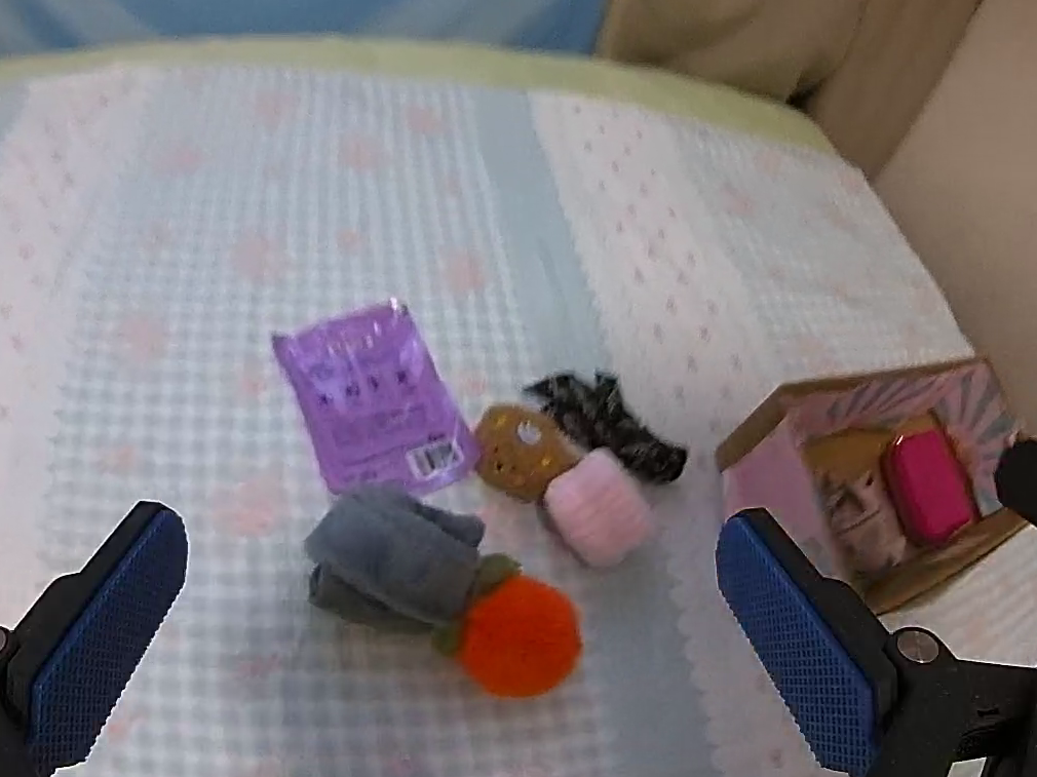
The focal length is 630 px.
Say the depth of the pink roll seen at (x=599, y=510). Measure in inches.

15.6 in.

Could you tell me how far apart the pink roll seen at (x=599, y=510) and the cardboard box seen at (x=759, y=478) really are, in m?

0.129 m.

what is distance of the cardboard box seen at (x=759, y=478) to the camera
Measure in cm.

41.5 cm.

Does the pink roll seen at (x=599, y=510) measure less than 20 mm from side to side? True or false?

False.

